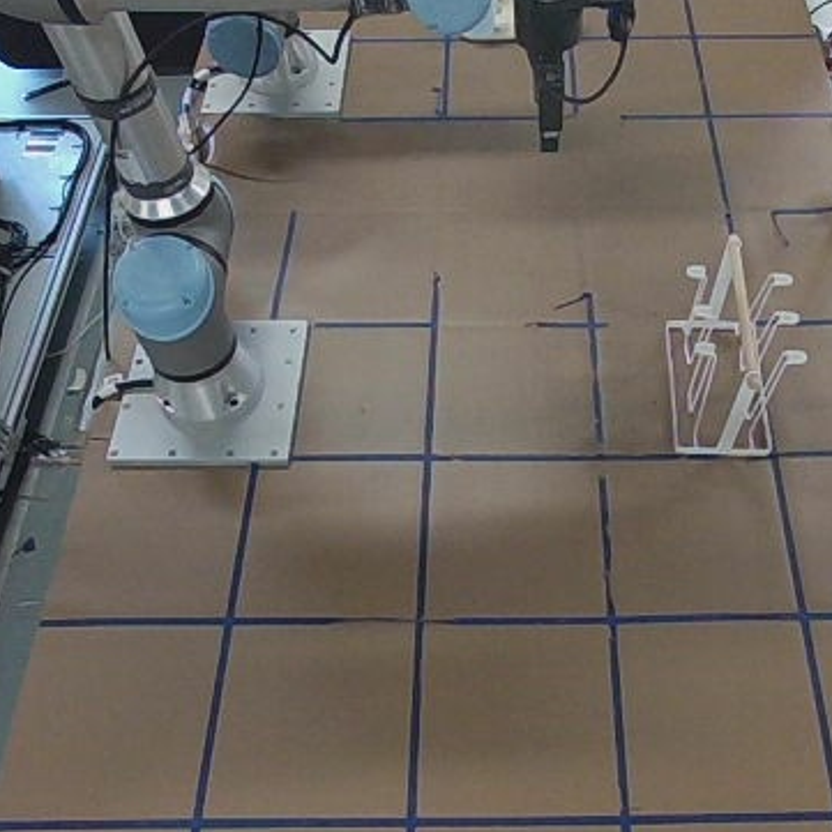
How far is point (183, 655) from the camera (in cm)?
104.5
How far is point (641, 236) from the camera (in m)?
1.392
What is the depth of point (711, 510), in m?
1.137
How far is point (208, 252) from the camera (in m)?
1.088
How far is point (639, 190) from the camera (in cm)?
144.8
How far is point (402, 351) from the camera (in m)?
1.275
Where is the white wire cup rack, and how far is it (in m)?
(727, 367), 1.234 m
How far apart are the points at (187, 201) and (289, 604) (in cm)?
52.2
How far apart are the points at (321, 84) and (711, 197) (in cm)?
74.3
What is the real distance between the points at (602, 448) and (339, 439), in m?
0.370
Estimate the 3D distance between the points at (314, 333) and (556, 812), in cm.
77.3
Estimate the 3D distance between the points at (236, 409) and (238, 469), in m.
0.084
